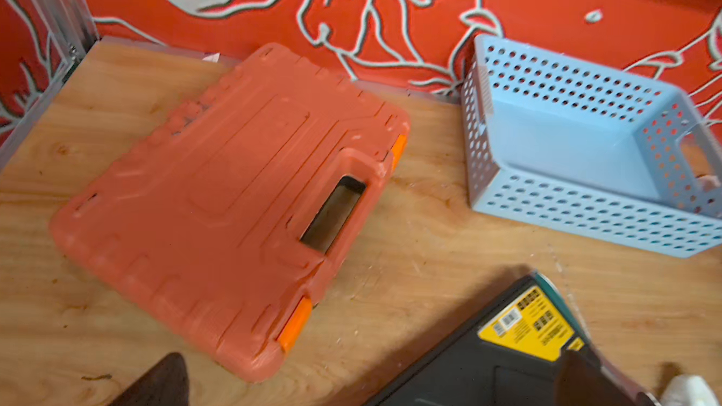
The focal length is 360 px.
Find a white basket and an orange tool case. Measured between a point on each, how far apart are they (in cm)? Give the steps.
White basket: pixel (575, 130), depth ≈ 50.5 cm
Orange tool case: pixel (192, 227), depth ≈ 26.2 cm
Offset in the image plane ≈ 42.6 cm
Depth offset = 50.5 - 26.2 = 24.3 cm
Total distance = √(offset in the image plane² + depth offset²) = √(42.6² + 24.3²) = 49.0 cm
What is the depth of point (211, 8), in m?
0.40
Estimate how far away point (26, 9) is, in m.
0.37
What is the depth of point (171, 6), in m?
0.40
